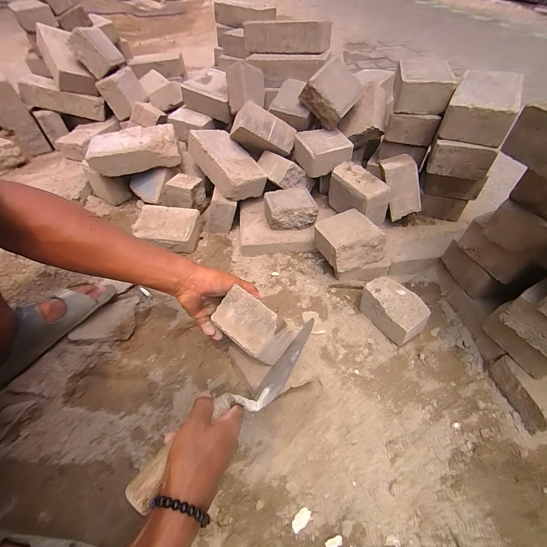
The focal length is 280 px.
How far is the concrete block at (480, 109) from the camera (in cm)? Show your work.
Opposite edges: (449, 101), (518, 113)
Physical size ≈ 13.5 cm
Apparent size = √((518 − 449)² + (113 − 101)²) = 70 px
Distance = focal length × physical size / apparent size = 280 × 13.5 / 70 = 54.0 cm
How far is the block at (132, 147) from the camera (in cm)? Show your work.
Opposite edges: (84, 159), (179, 142)
Physical size ≈ 24.4 cm
Apparent size = √((179 − 84)² + (159 − 142)²) = 97 px
Distance = focal length × physical size / apparent size = 280 × 24.4 / 97 = 70.4 cm
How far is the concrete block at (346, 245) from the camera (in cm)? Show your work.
Opposite edges: (319, 252), (382, 230)
Physical size ≈ 14.1 cm
Apparent size = √((382 − 319)² + (252 − 230)²) = 67 px
Distance = focal length × physical size / apparent size = 280 × 14.1 / 67 = 58.9 cm
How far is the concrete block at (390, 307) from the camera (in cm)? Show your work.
Opposite edges: (367, 282), (419, 333)
Physical size ≈ 13.8 cm
Apparent size = √((419 − 367)² + (333 − 282)²) = 73 px
Distance = focal length × physical size / apparent size = 280 × 13.8 / 73 = 52.9 cm
